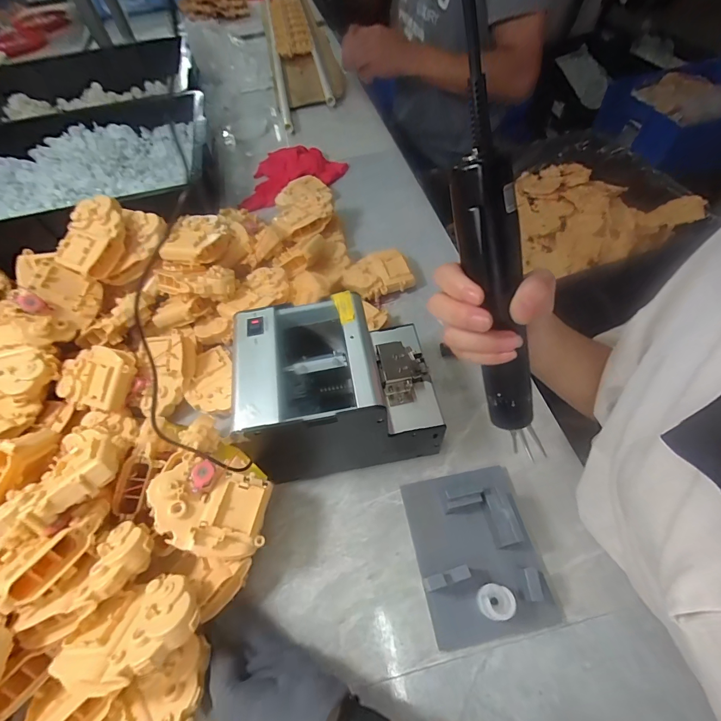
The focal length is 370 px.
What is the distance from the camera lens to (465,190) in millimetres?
231

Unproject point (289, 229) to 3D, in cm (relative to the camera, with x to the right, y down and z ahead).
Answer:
(-10.3, -19.1, 53.8)

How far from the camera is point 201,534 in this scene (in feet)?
0.987

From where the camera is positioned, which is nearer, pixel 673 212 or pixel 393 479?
pixel 393 479

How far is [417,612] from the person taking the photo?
33.3cm

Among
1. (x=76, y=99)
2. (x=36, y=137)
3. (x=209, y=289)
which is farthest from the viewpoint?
(x=76, y=99)

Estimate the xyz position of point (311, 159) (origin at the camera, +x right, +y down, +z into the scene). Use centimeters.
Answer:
(-9.5, -39.0, 71.7)

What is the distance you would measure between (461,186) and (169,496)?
1.059 ft

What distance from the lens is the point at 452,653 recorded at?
0.315 m

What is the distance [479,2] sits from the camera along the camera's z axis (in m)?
0.717

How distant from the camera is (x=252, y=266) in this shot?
525 millimetres

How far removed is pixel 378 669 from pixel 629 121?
1.963 metres

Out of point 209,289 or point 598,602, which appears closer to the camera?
point 598,602

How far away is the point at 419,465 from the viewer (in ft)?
1.325

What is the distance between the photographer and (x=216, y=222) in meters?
0.513

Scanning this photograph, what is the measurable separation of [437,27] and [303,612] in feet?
3.533

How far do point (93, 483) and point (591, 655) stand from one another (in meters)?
0.433

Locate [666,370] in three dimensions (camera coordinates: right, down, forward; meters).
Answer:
(0.212, 0.007, 0.256)

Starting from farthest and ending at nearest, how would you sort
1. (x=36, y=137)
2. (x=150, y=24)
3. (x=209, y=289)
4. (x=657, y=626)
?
(x=150, y=24), (x=36, y=137), (x=209, y=289), (x=657, y=626)

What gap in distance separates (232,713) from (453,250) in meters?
0.624

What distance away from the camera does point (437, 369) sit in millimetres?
467

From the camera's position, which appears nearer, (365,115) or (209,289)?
(209,289)

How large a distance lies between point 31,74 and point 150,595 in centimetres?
127.9
